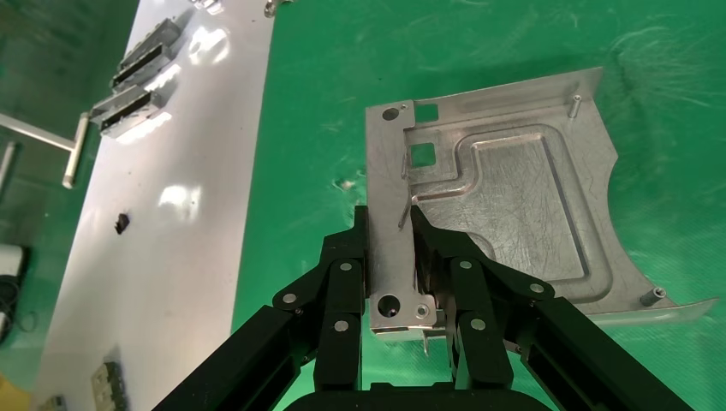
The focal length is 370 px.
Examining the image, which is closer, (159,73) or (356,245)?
(356,245)

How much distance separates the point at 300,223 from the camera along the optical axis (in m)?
0.252

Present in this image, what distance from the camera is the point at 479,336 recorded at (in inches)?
3.55

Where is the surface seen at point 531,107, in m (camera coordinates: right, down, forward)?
(0.086, -0.053, 0.191)

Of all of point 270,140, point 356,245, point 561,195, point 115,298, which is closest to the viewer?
point 356,245

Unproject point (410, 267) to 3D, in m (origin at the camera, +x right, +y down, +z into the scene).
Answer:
(0.018, 0.023, 0.147)

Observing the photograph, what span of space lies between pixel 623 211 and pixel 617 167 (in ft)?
0.075

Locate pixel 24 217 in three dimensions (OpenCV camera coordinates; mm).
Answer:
(-1992, 45, 2165)

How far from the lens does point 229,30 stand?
1.778ft

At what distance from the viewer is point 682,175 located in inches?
6.82

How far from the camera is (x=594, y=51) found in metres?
0.203

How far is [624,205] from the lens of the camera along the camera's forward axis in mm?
180

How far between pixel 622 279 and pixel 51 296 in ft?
7.859

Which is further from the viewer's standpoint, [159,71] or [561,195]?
[159,71]

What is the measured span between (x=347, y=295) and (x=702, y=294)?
6.35 inches

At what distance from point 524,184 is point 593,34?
103mm

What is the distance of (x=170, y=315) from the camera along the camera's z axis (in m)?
0.435

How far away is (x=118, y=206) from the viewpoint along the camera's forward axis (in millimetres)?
546

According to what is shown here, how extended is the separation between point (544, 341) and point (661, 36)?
18.8cm

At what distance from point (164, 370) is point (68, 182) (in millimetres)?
2187

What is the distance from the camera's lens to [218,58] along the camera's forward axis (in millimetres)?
532

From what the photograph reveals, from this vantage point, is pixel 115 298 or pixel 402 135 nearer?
pixel 402 135

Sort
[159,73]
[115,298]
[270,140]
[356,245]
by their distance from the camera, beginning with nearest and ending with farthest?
[356,245] → [270,140] → [115,298] → [159,73]
